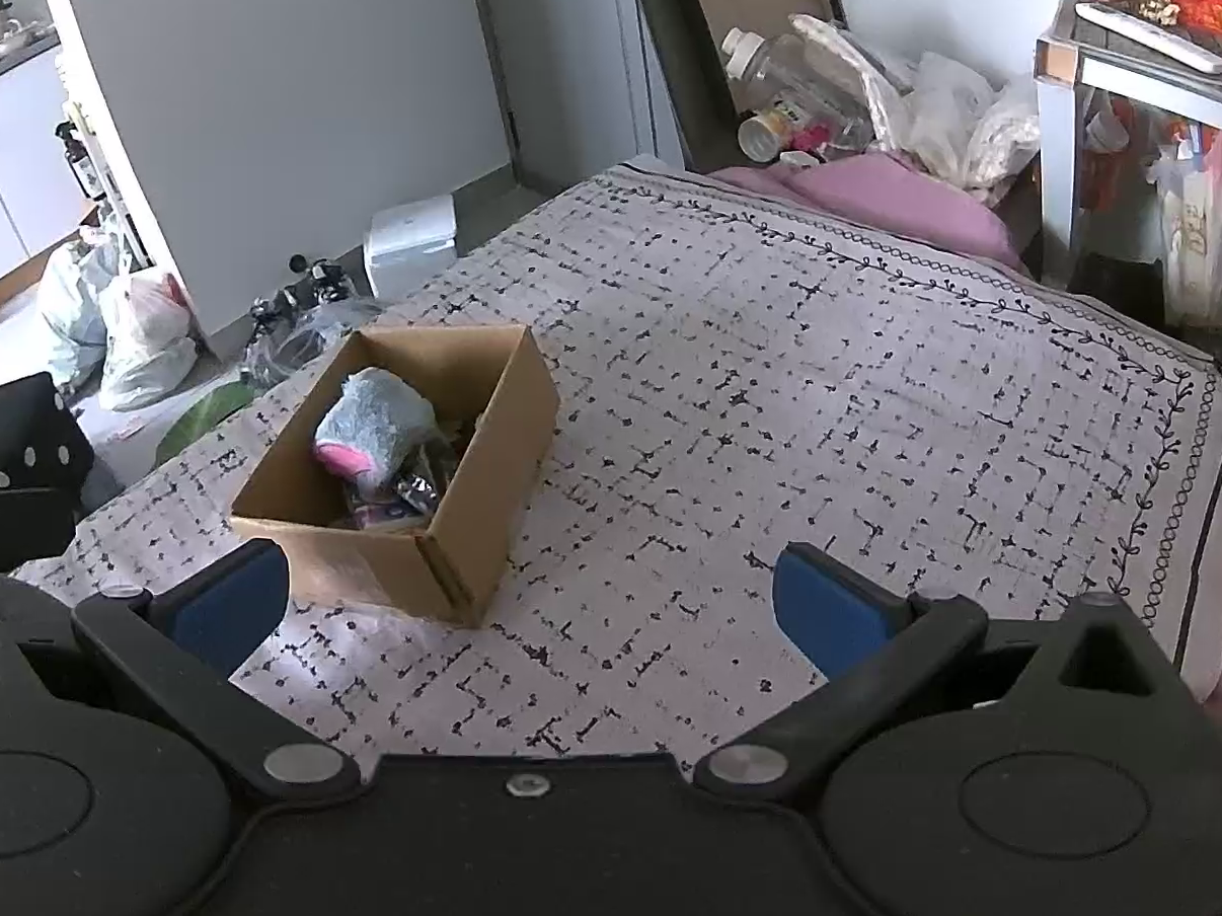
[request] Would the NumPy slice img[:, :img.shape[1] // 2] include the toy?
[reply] Yes.
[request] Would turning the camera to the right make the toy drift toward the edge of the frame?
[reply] Yes.
